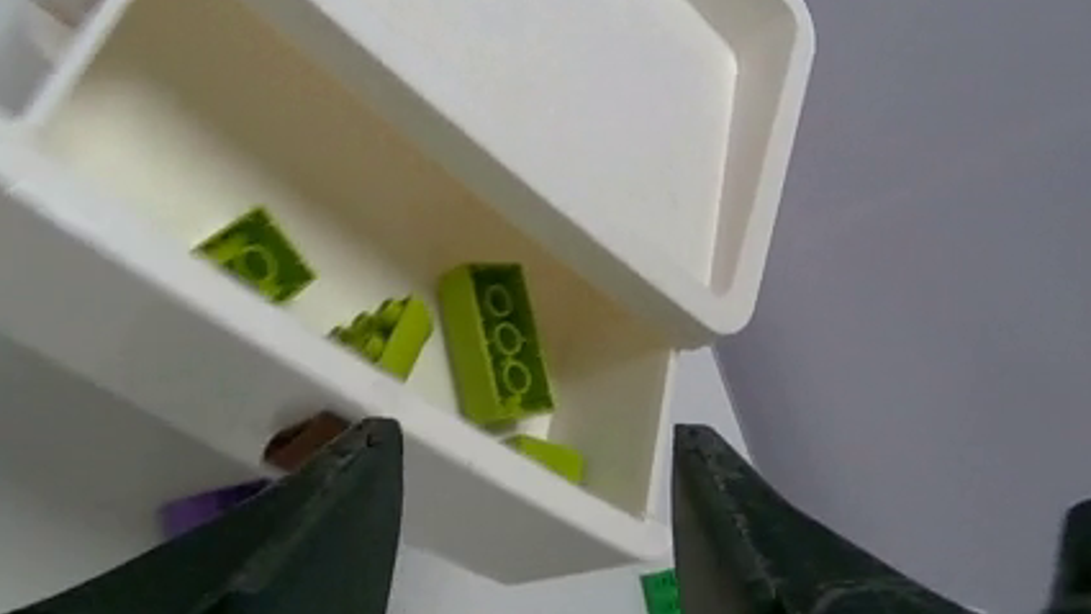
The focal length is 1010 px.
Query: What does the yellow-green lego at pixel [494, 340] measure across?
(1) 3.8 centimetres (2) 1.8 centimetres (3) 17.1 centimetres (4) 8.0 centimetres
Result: 1
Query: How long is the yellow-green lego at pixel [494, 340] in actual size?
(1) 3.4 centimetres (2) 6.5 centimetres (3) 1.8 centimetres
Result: 2
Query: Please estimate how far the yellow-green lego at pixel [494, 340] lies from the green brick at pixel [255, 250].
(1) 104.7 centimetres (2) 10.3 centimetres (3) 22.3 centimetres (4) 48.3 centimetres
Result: 2
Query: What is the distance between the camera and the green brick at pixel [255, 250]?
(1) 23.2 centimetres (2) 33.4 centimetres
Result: 2
